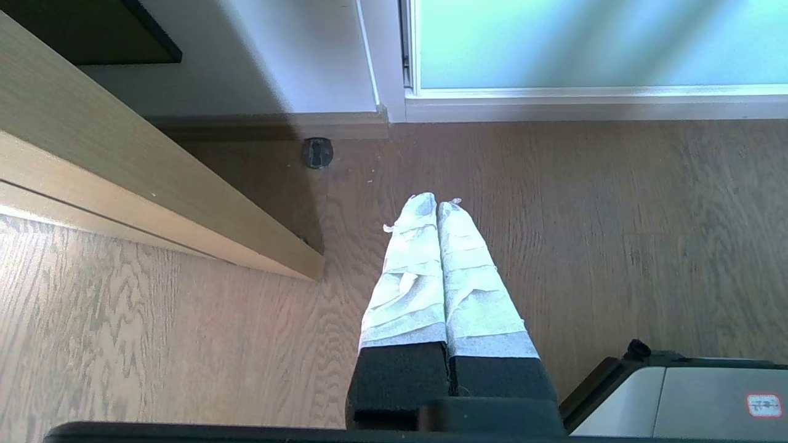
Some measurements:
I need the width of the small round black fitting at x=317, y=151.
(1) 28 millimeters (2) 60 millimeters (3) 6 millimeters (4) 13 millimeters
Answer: 2
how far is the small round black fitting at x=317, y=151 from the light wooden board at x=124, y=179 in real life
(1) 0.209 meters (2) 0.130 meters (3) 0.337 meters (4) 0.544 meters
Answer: 4
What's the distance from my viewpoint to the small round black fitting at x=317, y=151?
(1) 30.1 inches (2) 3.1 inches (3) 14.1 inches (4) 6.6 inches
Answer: 1
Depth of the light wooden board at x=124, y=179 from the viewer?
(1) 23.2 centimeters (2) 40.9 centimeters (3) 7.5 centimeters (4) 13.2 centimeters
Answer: 1
